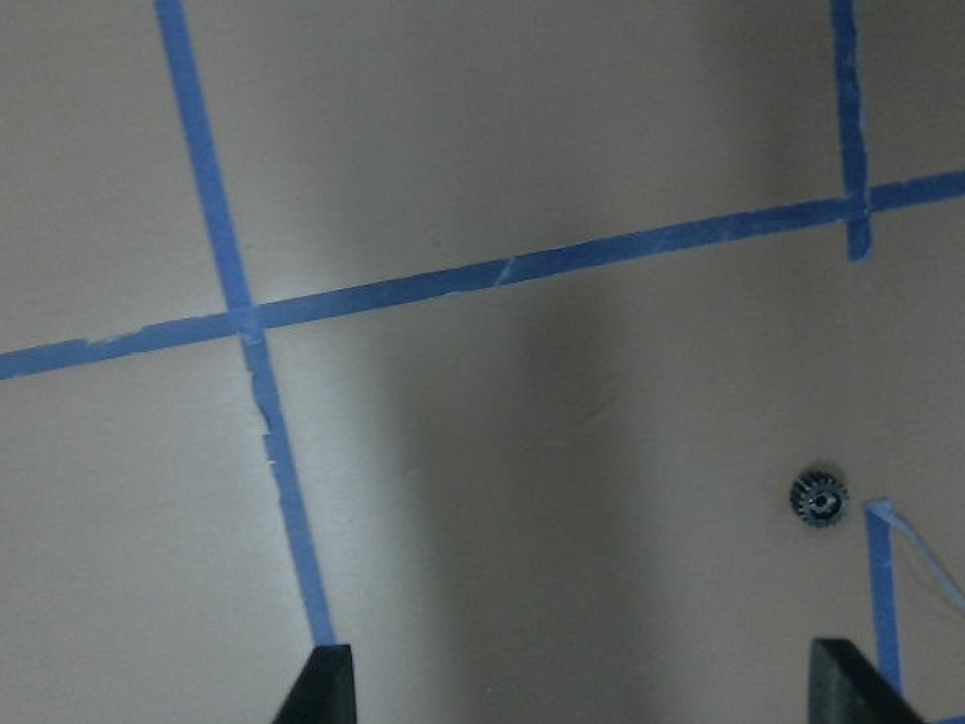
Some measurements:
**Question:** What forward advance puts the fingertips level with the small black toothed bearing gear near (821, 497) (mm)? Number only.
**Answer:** 153

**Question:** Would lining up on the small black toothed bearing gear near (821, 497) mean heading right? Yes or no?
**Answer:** yes

